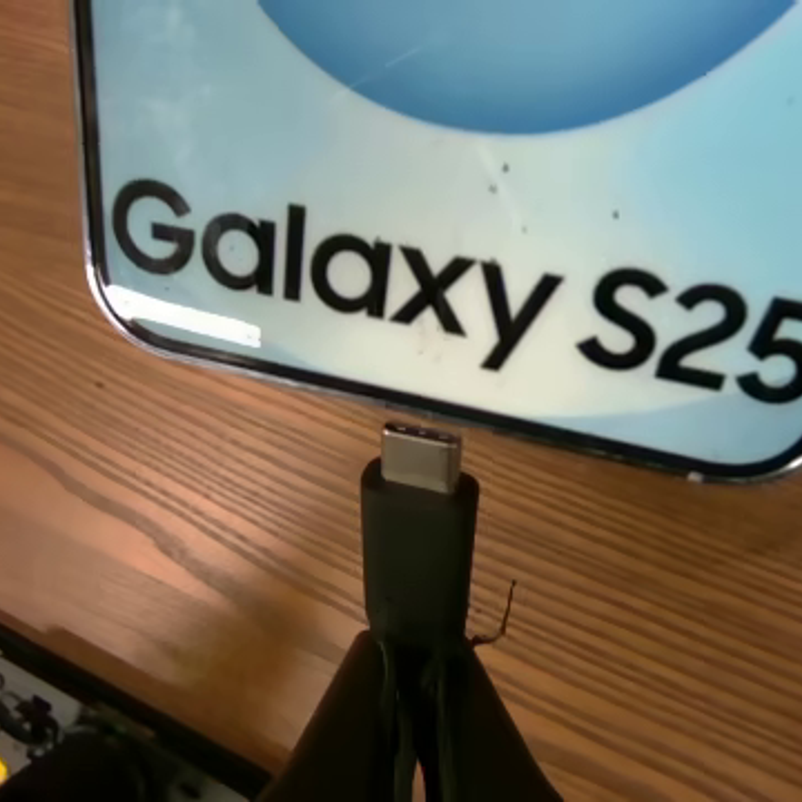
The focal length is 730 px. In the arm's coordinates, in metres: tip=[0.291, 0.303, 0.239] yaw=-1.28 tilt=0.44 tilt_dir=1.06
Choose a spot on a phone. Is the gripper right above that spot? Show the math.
Phone: at (538, 219)
Spot straight below the gripper: (589, 417)
Offset right in the image ≈ 0.019 m (measured parallel to the ground, though from here the point appears left of the landing spot)
Offset up in the image ≈ 0.053 m
Image right, in the arm's axes = (cos(yaw), sin(yaw)) = (cos(-1.28), sin(-1.28)) = (0.287, -0.958)
Image up, in the arm's axes = (-sin(yaw), cos(yaw)) = (0.958, 0.287)
Move = offset right · image right + offset up · image up = 0.019 · (0.287, -0.958) + 0.053 · (0.958, 0.287) = (0.056, -0.003) m
Goal = tip + move = (0.291, 0.303) + (0.056, -0.003) = (0.347, 0.300) m
Distance to move = √(0.056² + (-0.003)²) = 0.056 m
Lined up (within 0.02 m)? 0.056 ≥ 0.02, so no
